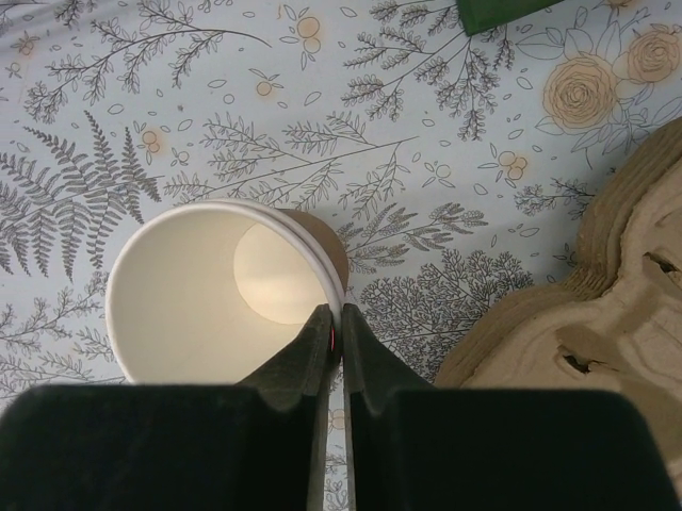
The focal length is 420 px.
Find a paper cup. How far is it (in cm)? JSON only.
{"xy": [218, 281], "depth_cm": 21.2}
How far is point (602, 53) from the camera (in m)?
0.227
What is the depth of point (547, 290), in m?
0.201
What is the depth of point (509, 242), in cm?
24.9
